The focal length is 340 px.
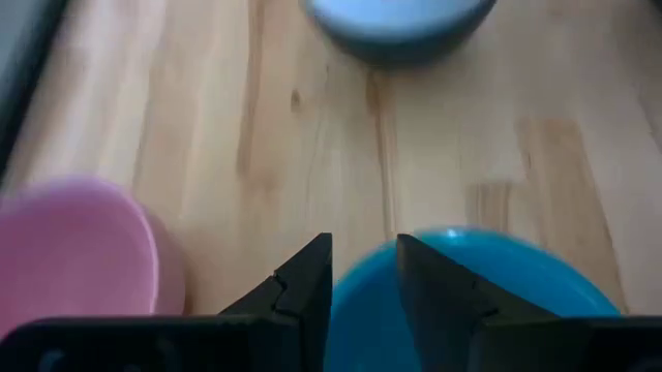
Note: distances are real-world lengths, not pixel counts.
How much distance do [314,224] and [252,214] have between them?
52 mm

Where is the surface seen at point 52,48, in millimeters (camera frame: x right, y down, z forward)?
(-305, -154, 359)

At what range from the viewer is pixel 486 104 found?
27.2 cm

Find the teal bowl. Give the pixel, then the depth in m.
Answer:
[528, 276], 0.184 m

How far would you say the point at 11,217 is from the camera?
8.98 inches

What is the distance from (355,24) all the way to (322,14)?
2.4cm

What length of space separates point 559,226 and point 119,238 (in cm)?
33.3

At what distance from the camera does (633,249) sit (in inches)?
8.89

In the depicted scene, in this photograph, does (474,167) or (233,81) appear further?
(233,81)

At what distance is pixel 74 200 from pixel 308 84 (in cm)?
20.2

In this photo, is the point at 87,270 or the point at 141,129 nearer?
the point at 87,270

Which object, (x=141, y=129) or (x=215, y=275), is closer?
(x=215, y=275)

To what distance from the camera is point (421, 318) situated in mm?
81

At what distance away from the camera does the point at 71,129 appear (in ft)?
1.059

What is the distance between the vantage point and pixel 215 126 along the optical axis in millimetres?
301

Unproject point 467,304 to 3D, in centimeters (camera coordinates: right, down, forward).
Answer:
(2.5, 2.1, 6.2)

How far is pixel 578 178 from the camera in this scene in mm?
245

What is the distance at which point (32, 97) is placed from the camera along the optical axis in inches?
13.47
